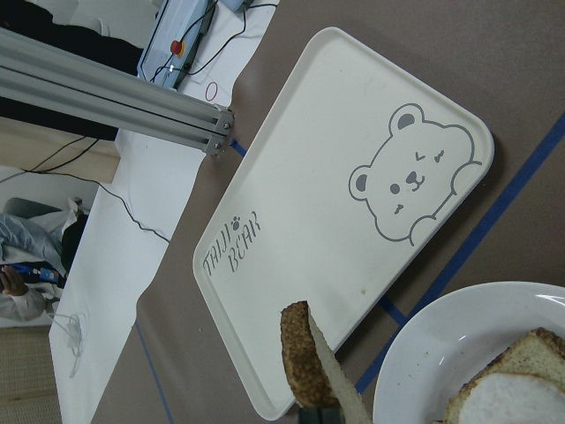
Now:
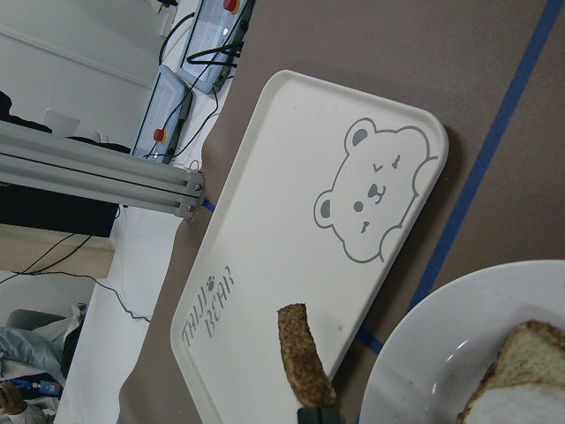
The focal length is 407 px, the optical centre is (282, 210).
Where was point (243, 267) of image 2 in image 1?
[271, 216]
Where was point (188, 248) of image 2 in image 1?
[213, 185]
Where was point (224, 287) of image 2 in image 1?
[250, 230]
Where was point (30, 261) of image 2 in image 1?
[37, 160]
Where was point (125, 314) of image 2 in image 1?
[132, 223]
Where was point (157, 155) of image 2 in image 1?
[173, 68]
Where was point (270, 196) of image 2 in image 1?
[305, 156]
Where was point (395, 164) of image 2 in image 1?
[437, 158]
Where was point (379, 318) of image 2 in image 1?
[400, 290]
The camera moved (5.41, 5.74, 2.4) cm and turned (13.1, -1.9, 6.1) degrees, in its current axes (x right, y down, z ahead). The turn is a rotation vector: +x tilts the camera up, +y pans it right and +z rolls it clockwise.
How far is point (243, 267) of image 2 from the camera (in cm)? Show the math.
In image 1: (271, 216)
Lens distortion: small
Without the rotation = (271, 216) rotated by (-13.1, 1.9, -6.1) degrees = (290, 311)
Disparity in x = 290 - 243 = 47 px
Pixels from centre = 290 - 282 = 8 px
Depth = (focal length * move right - pixels from centre * move ahead) / disparity = (407 * 5.41 - 8 * 2.4) / 47 = (2201.87 - 19.2) / 47 = 2182.67 / 47 = 46.4 cm
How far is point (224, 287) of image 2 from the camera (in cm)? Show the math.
In image 1: (250, 230)
Lens distortion: small
Without the rotation = (250, 230) rotated by (-13.1, 1.9, -6.1) degrees = (270, 328)
Disparity in x = 270 - 224 = 46 px
Pixels from centre = 270 - 282 = -12 px
Depth = (focal length * move right - pixels from centre * move ahead) / disparity = (407 * 5.41 - (-12) * 2.4) / 46 = (2201.87 - (-28.8)) / 46 = 2230.67 / 46 = 48.5 cm
